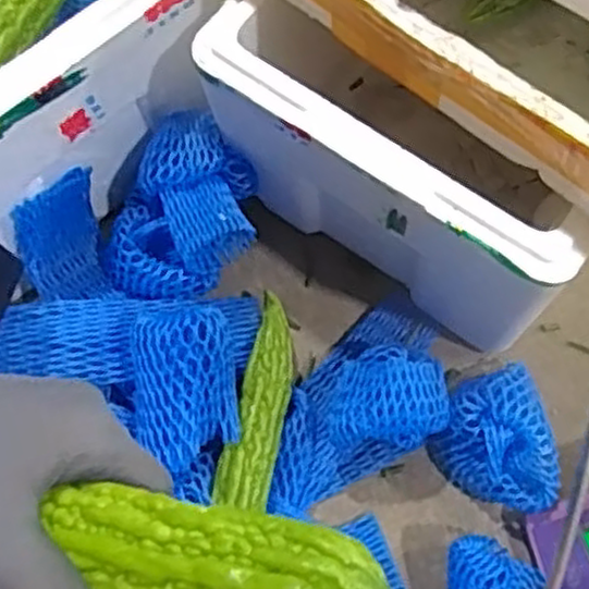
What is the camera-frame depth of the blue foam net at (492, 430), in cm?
63.2
